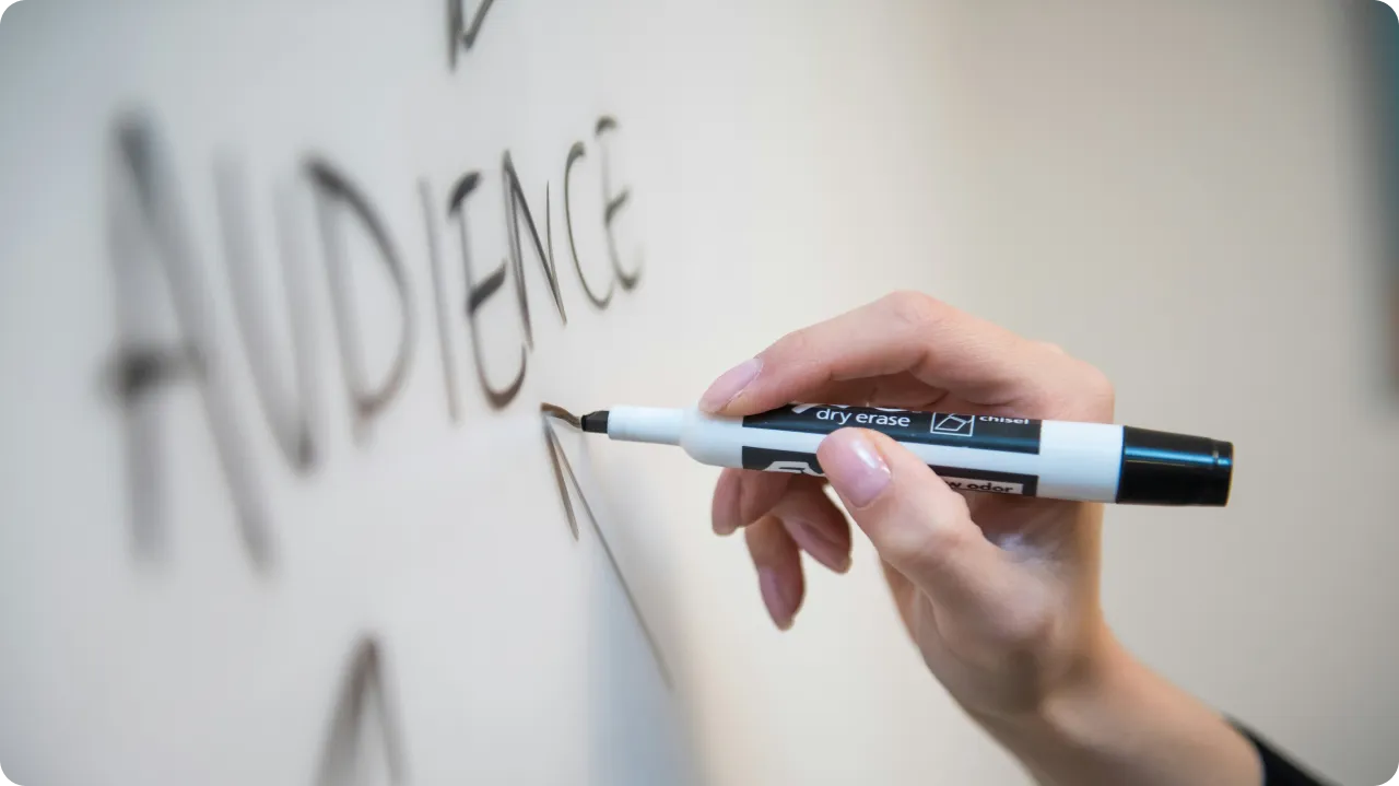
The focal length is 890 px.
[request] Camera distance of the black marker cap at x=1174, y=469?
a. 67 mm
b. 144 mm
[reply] b.
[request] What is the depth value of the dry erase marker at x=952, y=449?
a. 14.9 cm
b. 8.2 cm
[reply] a.
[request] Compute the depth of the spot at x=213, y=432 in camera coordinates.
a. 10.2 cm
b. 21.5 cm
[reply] a.
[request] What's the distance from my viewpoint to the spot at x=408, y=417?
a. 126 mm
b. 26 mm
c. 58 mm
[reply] a.
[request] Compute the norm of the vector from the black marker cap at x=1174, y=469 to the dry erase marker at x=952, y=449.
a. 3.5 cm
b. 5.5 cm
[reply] a.
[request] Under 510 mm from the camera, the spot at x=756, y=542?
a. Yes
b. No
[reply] a.
